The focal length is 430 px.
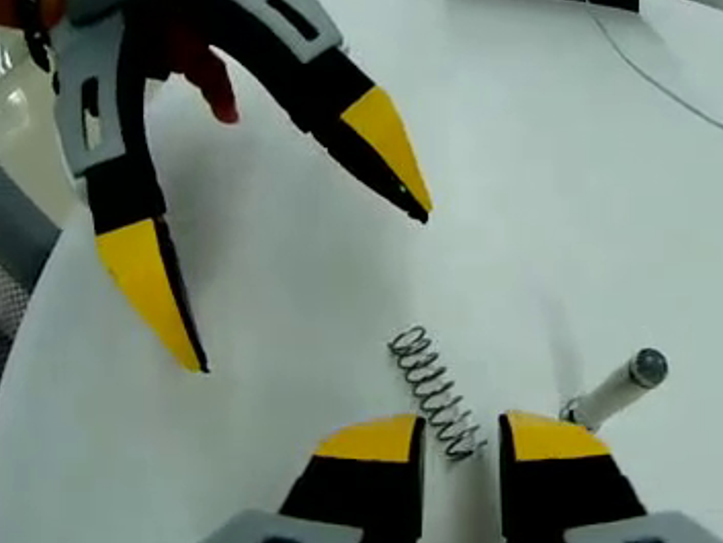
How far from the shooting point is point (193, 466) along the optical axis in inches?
5.67

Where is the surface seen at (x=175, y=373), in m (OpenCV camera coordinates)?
(-0.078, 0.043, 0.164)

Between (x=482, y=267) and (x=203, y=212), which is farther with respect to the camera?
(x=203, y=212)

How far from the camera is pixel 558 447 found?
81mm

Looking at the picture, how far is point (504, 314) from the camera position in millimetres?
171

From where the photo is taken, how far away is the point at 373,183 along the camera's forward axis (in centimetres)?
15.1

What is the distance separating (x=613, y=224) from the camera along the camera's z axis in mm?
193

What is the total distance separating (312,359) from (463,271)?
0.075m

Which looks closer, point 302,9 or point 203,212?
point 302,9

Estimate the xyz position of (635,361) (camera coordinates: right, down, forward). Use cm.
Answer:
(7.1, 2.7, 9.7)

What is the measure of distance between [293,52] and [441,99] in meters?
0.147

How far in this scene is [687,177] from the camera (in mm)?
209

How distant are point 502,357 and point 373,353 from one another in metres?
0.050

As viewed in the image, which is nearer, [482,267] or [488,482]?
[488,482]

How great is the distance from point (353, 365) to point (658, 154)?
22.7 centimetres

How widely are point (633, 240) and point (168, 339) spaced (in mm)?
206

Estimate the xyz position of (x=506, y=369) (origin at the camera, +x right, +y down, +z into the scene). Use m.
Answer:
(0.054, 0.039, 0.158)

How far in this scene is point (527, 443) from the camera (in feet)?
0.284

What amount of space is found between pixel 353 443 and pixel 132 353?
126 mm

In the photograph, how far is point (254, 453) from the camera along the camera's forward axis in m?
0.147

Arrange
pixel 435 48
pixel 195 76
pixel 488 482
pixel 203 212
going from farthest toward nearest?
pixel 435 48 > pixel 203 212 > pixel 195 76 > pixel 488 482

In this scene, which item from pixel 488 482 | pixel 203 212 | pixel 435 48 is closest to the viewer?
pixel 488 482

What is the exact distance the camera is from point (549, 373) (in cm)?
15.5
